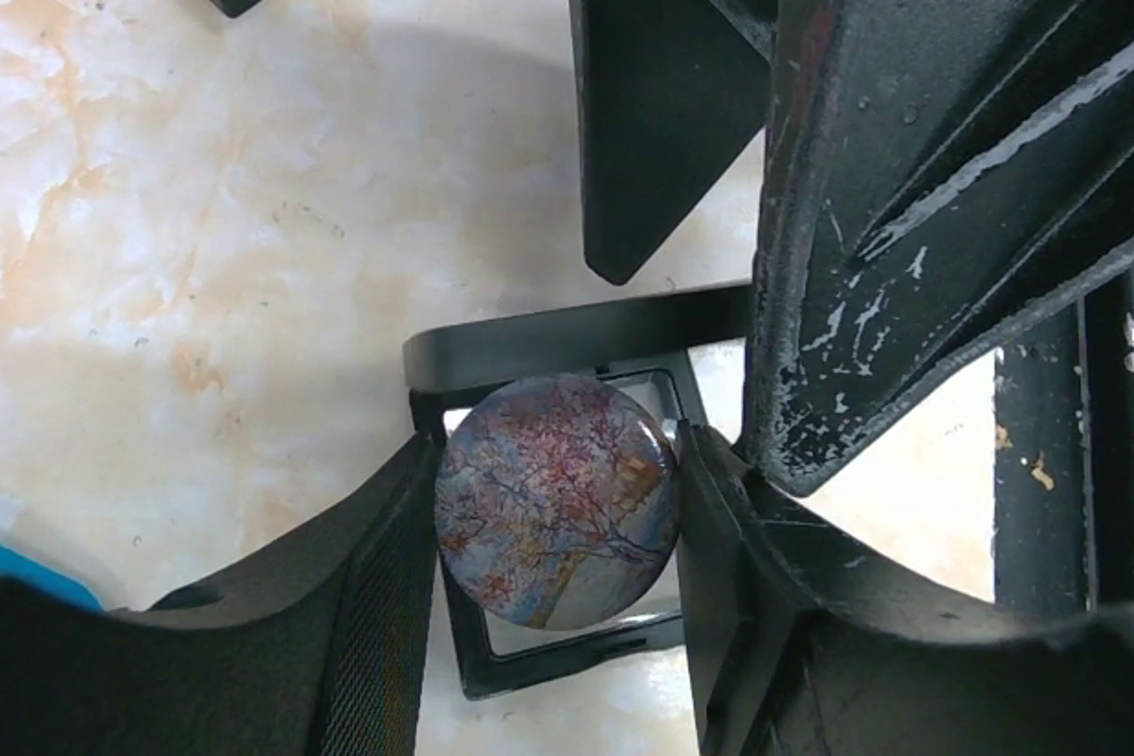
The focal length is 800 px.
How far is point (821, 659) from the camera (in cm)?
6.6
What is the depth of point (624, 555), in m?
0.130
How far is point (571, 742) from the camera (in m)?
0.181
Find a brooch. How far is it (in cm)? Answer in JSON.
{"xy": [556, 500], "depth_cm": 13.3}
